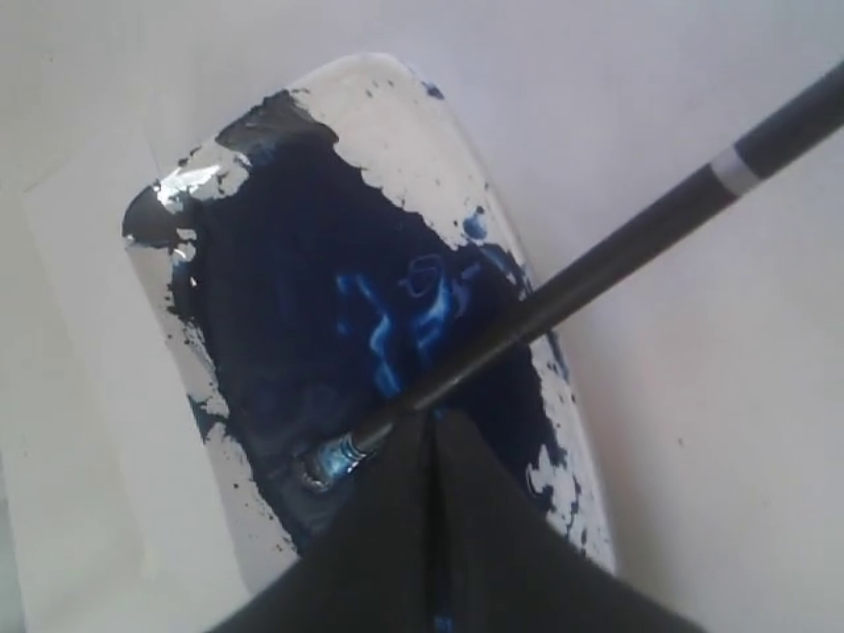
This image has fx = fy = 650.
The lateral offset of the brush at (594, 271) from the gripper fingertips is 0.05 m right.
The remaining forward travel before the fingers are even with the brush at (594, 271) is 0.06 m.
The gripper's vertical error to the square dish at (396, 119), expressed in its own frame, is 0.05 m up.
